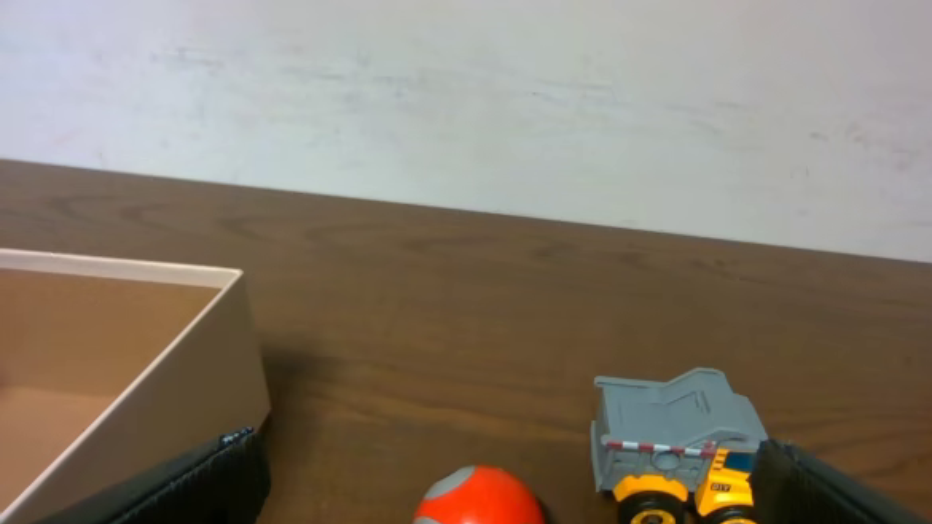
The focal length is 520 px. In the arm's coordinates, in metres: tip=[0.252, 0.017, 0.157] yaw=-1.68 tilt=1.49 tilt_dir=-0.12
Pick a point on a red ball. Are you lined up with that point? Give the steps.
Red ball: pixel (480, 523)
Going straight down, the gripper lands: below the picture
Error right in the picture ≈ -0.008 m
Error up in the picture ≈ 0.071 m
Picture right, in the arm's axes = (cos(yaw), sin(yaw)) = (cos(-1.68), sin(-1.68)) = (-0.109, -0.994)
Picture up, in the arm's axes = (-sin(yaw), cos(yaw)) = (0.994, -0.109)
Move = error right * picture right + error up * picture up = -0.008 * (-0.109, -0.994) + 0.071 * (0.994, -0.109) = (0.071, 0.000) m
New position = tip + move = (0.252, 0.017) + (0.071, 0.000) = (0.323, 0.017) m
Length of the move = sqrt(0.071^2 + 0.000^2) = 0.071 m
Lined up (within 0.02 m)? 0.071 >= 0.02, so no
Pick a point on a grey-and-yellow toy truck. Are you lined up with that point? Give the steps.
Grey-and-yellow toy truck: pixel (677, 430)
Going straight down, the gripper lands: below the picture
Error right in the picture ≈ 0.085 m
Error up in the picture ≈ 0.117 m
Picture right, in the arm's axes = (cos(yaw), sin(yaw)) = (cos(-1.68), sin(-1.68)) = (-0.109, -0.994)
Picture up, in the arm's axes = (-sin(yaw), cos(yaw)) = (0.994, -0.109)
Move = error right * picture right + error up * picture up = 0.085 * (-0.109, -0.994) + 0.117 * (0.994, -0.109) = (0.107, -0.097) m
New position = tip + move = (0.252, 0.017) + (0.107, -0.097) = (0.359, -0.080) m
Length of the move = sqrt(0.107^2 + (-0.097)^2) = 0.144 m
Lined up (within 0.02 m)? 0.144 >= 0.02, so no
